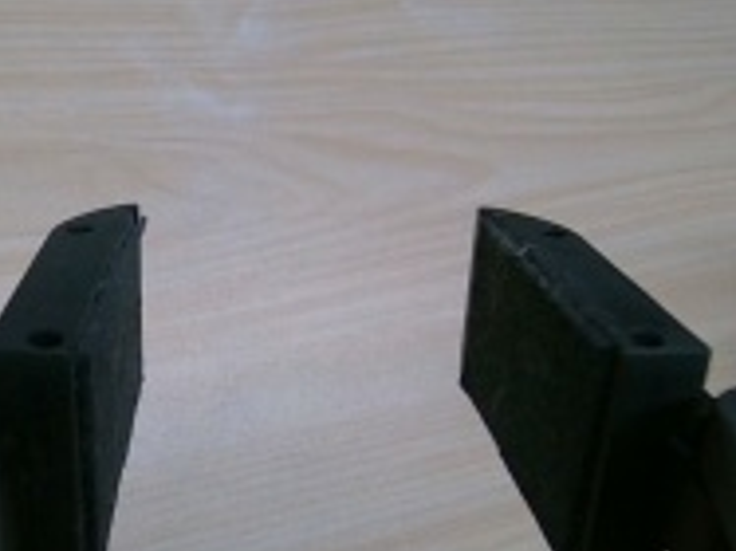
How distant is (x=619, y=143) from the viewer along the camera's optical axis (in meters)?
0.32

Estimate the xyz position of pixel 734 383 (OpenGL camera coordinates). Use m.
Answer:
(0.106, -0.032, -0.268)

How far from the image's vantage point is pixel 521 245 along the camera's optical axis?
10.3 cm

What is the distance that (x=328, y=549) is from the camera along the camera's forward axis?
189 millimetres

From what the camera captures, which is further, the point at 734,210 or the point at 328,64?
the point at 734,210

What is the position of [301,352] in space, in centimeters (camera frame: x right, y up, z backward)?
(-1.8, -2.0, -21.7)

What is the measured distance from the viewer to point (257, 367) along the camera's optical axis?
0.686 ft

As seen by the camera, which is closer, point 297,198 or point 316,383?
point 316,383

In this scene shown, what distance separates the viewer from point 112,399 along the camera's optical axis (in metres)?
0.09

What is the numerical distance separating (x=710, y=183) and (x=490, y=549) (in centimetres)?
18.3

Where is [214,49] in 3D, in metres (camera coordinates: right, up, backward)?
(-0.051, 0.074, -0.275)

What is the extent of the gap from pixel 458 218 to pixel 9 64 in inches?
5.58

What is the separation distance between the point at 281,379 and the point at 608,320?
0.434ft

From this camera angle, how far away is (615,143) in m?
0.32

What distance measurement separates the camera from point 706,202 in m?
0.32

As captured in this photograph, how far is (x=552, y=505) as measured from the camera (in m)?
0.09

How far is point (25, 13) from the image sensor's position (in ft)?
0.83

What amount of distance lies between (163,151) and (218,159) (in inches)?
0.64

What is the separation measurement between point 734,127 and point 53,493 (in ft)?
1.10

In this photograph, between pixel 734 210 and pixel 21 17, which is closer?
pixel 21 17

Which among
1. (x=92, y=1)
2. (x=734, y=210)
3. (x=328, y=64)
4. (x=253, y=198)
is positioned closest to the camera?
(x=253, y=198)

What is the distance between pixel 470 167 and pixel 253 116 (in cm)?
7.3

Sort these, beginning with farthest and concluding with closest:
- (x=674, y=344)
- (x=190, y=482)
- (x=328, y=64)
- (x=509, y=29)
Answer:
(x=509, y=29) > (x=328, y=64) > (x=190, y=482) > (x=674, y=344)
